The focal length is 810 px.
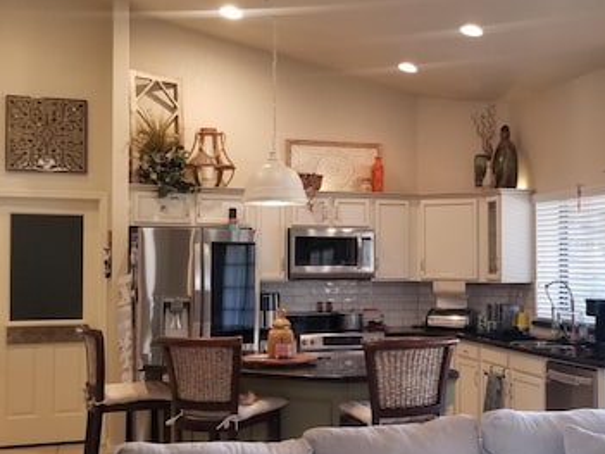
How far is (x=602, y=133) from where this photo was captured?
5864 millimetres

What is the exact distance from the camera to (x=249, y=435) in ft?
15.6

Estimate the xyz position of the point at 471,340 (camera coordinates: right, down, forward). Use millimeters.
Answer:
(1400, 944, 6586)

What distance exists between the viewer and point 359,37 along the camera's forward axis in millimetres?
6324

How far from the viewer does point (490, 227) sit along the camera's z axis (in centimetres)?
696

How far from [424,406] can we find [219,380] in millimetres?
1057

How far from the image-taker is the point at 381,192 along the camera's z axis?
7.44 meters

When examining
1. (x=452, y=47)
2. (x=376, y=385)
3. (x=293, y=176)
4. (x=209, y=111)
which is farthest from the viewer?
(x=209, y=111)

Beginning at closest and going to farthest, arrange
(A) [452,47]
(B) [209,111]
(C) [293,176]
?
(C) [293,176]
(A) [452,47]
(B) [209,111]

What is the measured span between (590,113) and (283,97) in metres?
2.77

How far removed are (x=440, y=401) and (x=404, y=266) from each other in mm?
3324

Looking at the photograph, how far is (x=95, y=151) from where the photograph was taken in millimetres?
7320

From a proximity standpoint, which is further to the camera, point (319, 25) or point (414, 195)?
point (414, 195)

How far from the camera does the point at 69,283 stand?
7.30m

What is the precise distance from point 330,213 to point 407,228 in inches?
29.4

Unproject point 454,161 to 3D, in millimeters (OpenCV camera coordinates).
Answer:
(1443, -624, 7597)

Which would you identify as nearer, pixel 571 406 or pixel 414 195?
pixel 571 406

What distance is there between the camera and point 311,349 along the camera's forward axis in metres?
6.74

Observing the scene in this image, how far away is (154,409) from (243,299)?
1.76 meters

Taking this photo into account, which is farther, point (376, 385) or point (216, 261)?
point (216, 261)

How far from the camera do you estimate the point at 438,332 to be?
717 centimetres

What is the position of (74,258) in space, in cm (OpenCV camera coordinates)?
(-196, 27, 733)

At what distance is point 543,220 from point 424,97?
1.71m
